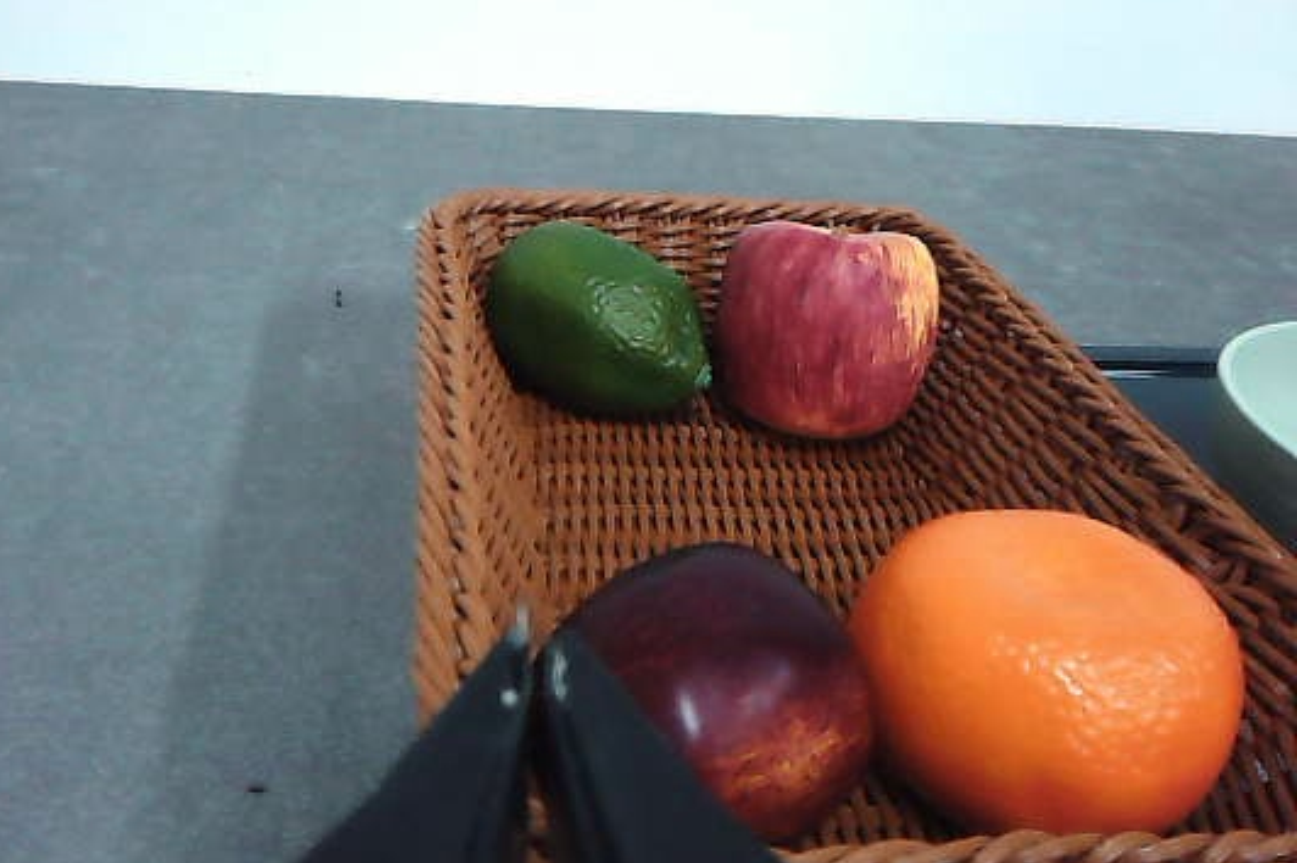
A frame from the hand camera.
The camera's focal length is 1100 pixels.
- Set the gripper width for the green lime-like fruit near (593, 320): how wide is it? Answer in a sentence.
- The breadth of the green lime-like fruit near (593, 320) is about 57 millimeters.
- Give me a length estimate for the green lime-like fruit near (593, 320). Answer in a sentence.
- Measured along its longest side, the green lime-like fruit near (593, 320) is about 84 millimeters.
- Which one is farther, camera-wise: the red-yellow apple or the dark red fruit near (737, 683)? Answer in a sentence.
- Between the red-yellow apple and the dark red fruit near (737, 683), the object deeper in the scene is the red-yellow apple.
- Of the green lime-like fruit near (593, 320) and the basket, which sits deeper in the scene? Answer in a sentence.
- Of the green lime-like fruit near (593, 320) and the basket, the more remote from the camera is the green lime-like fruit.
